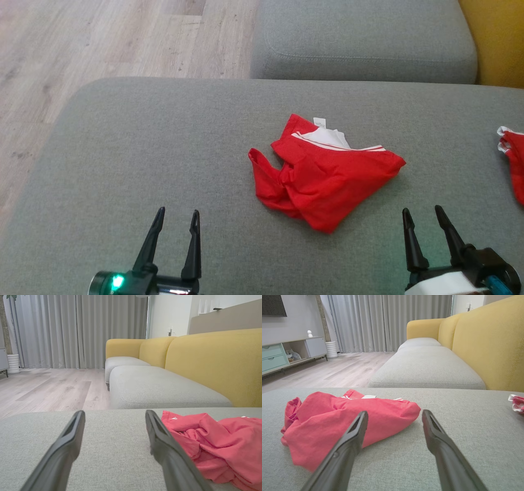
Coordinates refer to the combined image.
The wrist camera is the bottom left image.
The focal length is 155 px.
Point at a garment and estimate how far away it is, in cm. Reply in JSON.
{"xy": [224, 449], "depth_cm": 21.8}
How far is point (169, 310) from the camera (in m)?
2.246
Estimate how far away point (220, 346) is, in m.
0.888
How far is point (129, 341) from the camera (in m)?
2.801
